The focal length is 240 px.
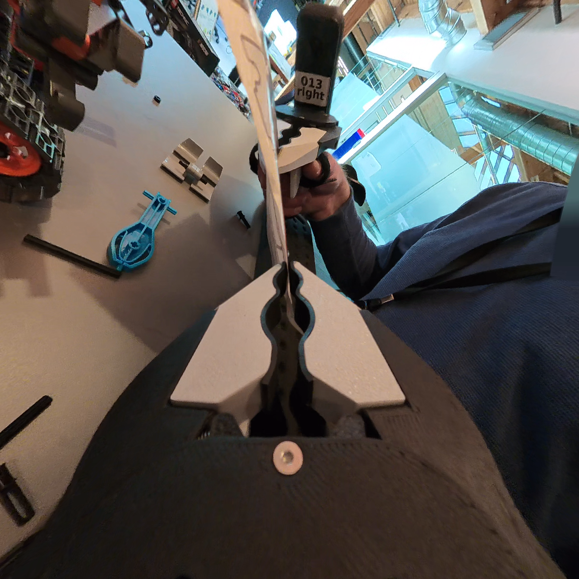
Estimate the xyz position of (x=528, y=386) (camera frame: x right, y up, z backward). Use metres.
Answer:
(0.188, -0.077, -0.191)

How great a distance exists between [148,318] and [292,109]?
0.902 feet

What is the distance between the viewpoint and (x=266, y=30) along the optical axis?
4889mm

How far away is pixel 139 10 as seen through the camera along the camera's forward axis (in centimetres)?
38.7

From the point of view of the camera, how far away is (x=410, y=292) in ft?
0.989

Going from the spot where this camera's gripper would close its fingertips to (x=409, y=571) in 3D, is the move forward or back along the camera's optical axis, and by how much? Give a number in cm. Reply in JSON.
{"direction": "back", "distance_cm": 11.5}

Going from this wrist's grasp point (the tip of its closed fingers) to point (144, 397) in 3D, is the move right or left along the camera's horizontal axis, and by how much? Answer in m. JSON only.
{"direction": "left", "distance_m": 0.039}

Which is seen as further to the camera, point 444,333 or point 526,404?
point 444,333

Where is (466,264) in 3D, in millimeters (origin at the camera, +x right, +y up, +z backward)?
(204, 28, -279)

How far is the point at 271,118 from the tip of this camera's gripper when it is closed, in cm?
7.5

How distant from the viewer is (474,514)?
4.2 centimetres

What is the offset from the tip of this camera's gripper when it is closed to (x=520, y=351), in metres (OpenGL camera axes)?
(0.193, -0.067, -0.051)

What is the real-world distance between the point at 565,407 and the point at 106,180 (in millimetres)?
382

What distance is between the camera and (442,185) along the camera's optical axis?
239.7 cm

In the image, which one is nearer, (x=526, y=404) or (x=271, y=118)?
(x=271, y=118)

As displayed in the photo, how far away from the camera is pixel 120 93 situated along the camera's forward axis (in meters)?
0.256

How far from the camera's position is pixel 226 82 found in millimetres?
2003

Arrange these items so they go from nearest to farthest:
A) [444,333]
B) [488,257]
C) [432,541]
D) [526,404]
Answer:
[432,541]
[526,404]
[444,333]
[488,257]

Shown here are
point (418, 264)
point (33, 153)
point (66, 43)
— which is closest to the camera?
point (66, 43)

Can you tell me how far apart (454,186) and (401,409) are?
2.960 metres

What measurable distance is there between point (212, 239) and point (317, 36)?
0.723 feet

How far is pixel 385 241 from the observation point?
295.4 centimetres

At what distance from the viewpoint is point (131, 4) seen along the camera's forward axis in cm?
37.6

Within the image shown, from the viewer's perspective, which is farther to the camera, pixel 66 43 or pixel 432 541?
pixel 66 43

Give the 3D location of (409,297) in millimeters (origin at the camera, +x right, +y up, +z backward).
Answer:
(151, -10, -305)
